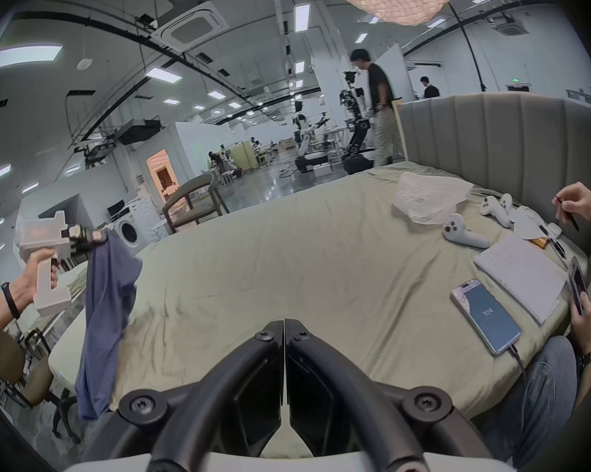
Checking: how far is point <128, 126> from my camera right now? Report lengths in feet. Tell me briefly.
Roughly 14.6ft from the viewpoint.

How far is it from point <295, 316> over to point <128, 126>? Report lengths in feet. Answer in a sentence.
They're about 25.6ft apart.

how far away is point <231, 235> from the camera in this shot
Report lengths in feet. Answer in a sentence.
Its depth is about 2.8ft.

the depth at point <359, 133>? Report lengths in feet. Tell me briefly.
Approximately 8.1ft.

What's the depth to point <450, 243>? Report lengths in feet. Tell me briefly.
Close to 1.3ft.

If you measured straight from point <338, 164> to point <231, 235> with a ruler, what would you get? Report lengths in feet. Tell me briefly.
About 11.5ft apart.

